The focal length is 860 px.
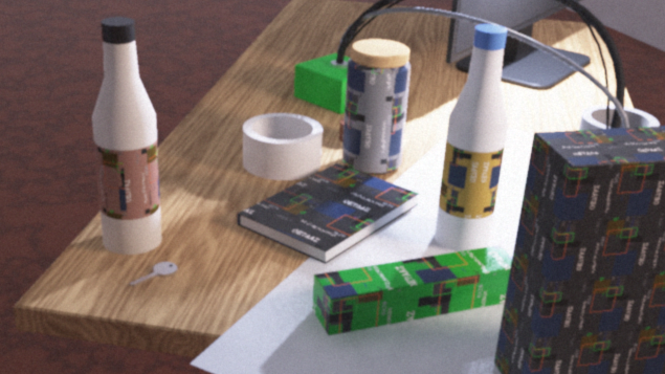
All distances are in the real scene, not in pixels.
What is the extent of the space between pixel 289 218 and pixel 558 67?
2.374 ft

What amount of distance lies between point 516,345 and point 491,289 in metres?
0.121

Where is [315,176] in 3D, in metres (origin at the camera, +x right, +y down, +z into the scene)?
(-0.020, -0.012, 1.018)

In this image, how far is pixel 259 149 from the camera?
1030mm

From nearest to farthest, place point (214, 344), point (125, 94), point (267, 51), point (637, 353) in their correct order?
point (637, 353) → point (214, 344) → point (125, 94) → point (267, 51)

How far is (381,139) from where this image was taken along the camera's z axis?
103.9 cm

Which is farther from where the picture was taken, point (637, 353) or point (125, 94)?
point (125, 94)

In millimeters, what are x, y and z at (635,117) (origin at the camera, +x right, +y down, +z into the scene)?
(409, -93, 1173)

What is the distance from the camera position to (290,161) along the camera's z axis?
103.1 cm

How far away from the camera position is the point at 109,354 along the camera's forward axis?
73.06 inches

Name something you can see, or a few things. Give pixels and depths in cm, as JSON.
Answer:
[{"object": "bottle", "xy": [126, 148], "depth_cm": 81.7}, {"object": "monitor", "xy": [521, 7], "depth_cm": 139.3}, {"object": "box", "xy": [411, 289], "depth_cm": 77.1}, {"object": "jar", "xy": [375, 106], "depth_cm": 101.9}]

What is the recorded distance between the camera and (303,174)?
1046 mm

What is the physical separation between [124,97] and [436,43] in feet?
2.907

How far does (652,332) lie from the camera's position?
68.0 centimetres

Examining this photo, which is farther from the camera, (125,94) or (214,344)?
(125,94)

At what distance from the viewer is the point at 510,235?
0.944m

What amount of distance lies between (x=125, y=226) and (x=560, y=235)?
1.443ft

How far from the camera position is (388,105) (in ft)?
3.349
